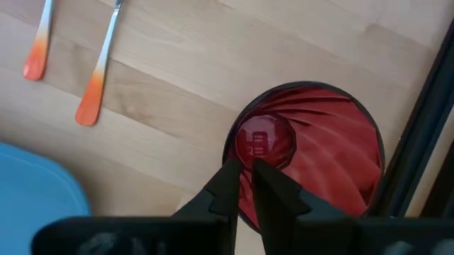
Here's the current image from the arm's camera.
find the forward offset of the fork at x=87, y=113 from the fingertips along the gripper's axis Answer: The fork at x=87, y=113: 11.5 cm.
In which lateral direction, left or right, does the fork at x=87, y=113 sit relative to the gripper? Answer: It's left for the fork at x=87, y=113.
